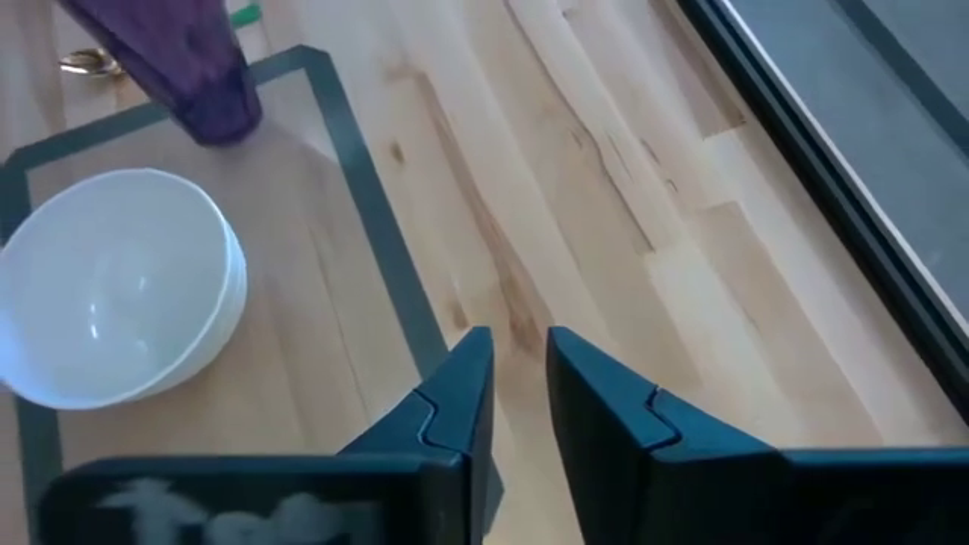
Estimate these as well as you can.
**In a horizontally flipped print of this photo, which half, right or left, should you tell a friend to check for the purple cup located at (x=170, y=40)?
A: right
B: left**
A

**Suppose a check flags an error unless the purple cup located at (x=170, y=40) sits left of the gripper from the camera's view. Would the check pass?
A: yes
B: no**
A

